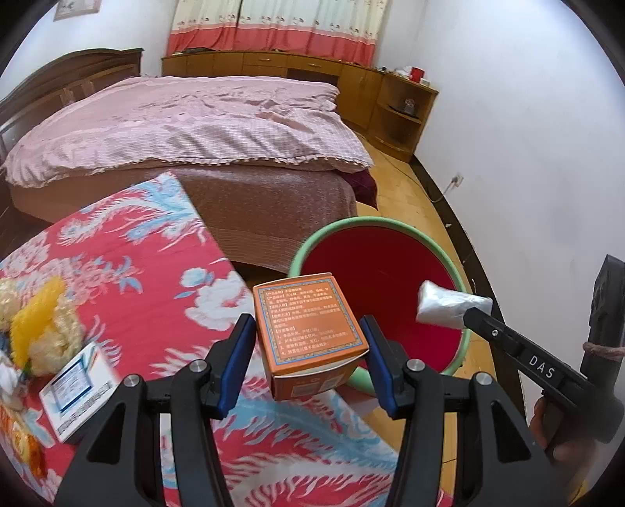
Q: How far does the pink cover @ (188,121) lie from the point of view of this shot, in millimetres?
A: Close to 601mm.
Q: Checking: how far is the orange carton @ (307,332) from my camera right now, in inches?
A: Maybe 4.1in.
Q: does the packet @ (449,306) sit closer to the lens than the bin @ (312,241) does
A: Yes
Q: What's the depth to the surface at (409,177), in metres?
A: It's about 1.846m away.
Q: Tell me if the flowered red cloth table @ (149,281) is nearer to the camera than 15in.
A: Yes
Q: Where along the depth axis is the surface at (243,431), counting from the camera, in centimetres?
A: It's about 12.9cm away.
